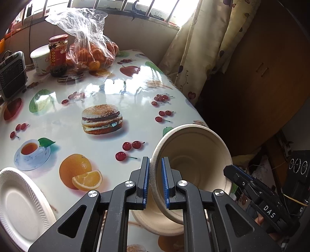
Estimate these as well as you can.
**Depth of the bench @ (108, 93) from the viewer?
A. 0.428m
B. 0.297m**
B. 0.297m

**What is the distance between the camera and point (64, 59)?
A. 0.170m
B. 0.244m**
B. 0.244m

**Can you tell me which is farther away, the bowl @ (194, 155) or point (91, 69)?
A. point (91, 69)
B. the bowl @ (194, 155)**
A. point (91, 69)

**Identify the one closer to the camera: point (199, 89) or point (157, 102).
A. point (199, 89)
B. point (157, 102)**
B. point (157, 102)

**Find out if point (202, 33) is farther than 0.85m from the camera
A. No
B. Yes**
A. No

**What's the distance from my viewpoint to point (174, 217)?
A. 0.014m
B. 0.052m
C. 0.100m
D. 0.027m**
C. 0.100m

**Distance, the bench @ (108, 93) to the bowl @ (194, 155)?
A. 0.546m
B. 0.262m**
B. 0.262m

